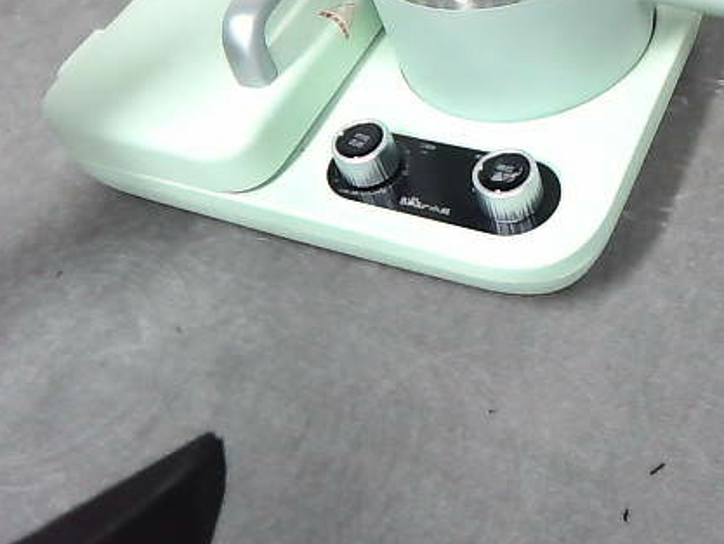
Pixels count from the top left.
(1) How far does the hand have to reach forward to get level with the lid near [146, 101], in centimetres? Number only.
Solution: 35
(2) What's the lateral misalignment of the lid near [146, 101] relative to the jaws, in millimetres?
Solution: left 191
